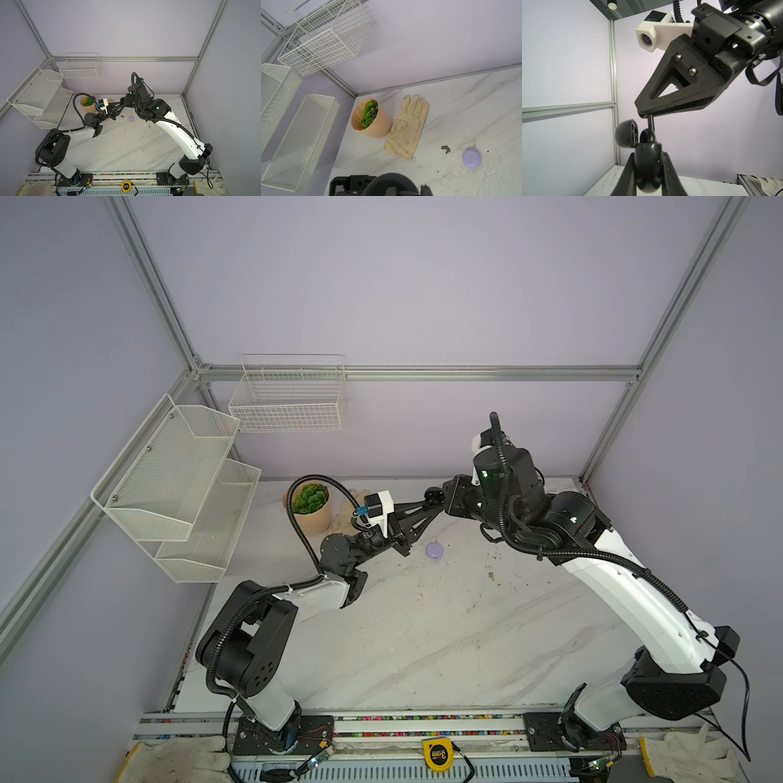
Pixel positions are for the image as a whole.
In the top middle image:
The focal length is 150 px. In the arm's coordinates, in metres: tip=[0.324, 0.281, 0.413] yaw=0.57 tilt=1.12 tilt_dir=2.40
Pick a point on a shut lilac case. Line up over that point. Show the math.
Shut lilac case: at (471, 158)
Spot straight below the gripper: (405, 194)
Gap right in the picture ≈ 0.019 m
Gap up in the picture ≈ 0.117 m
Picture right, in the arm's axes = (cos(yaw), sin(yaw)) = (cos(0.57), sin(0.57)) = (0.842, 0.540)
Picture up, in the arm's axes = (-sin(yaw), cos(yaw)) = (-0.540, 0.842)
Move = gap right * picture right + gap up * picture up = 0.019 * (0.842, 0.540) + 0.117 * (-0.540, 0.842) = (-0.047, 0.109) m
New position = tip + move = (0.324, 0.281) + (-0.047, 0.109) = (0.277, 0.390) m
Distance to move = sqrt((-0.047)^2 + 0.109^2) = 0.119 m
Lined up before moving (within 0.02 m)? 0.119 >= 0.02, so no
